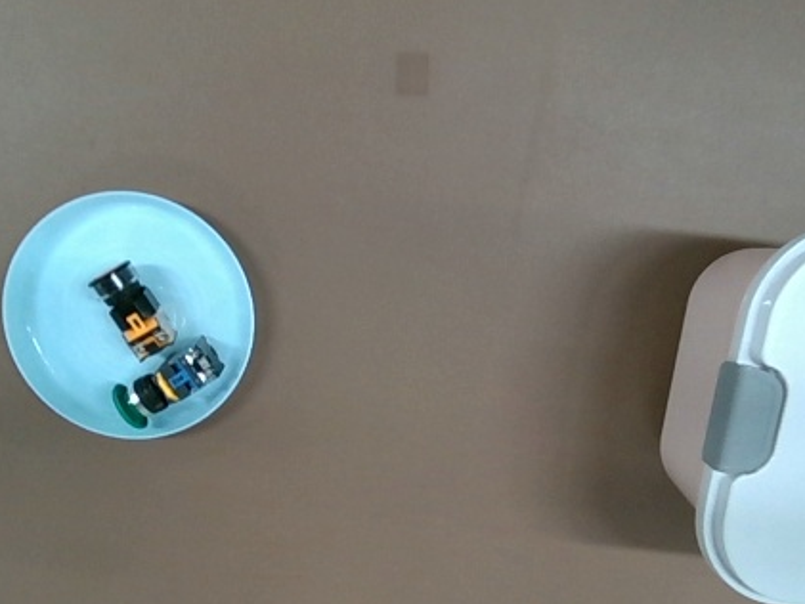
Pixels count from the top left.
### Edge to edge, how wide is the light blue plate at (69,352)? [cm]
18.6 centimeters.

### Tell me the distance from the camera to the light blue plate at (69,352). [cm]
56.7 centimeters.

